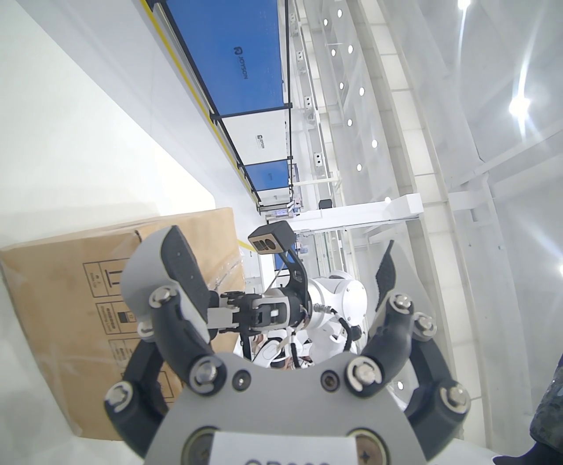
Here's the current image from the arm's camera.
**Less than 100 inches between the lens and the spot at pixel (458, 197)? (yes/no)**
No.

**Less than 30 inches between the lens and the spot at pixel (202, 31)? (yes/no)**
No.

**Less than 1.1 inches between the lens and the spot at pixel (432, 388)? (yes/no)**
No.

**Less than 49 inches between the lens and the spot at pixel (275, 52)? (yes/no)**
No.

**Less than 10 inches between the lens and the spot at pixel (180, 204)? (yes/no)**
No.

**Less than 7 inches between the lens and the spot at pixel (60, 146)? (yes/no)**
No.

